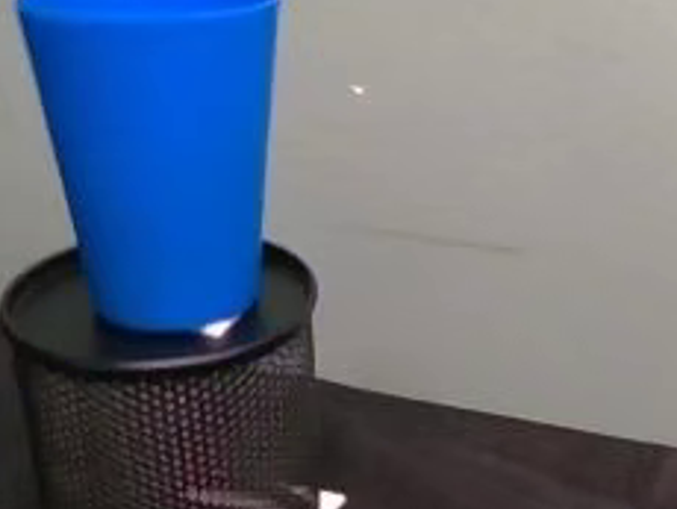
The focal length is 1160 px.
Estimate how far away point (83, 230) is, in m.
0.289
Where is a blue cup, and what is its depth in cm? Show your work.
Location: (154, 63)
Opposite edges: (57, 152), (266, 152)
Size in pixels = 266 − 57 = 209 px
Real size ≈ 5.0 cm
Distance from the camera = focal length × real size / size in pixels = 1160 × 5.0 / 209 = 27.8 cm
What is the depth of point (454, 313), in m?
0.749
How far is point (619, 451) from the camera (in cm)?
42.9
